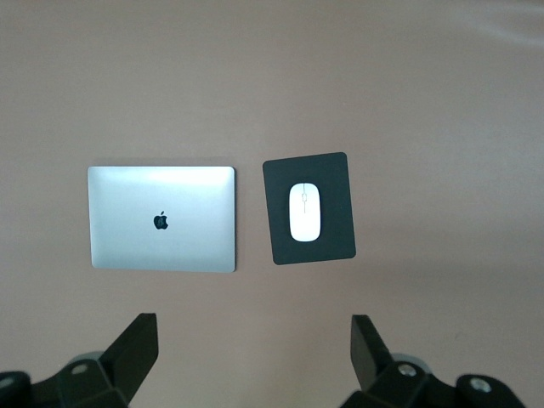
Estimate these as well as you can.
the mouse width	59 millimetres
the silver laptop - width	209 millimetres
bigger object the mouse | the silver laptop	the silver laptop
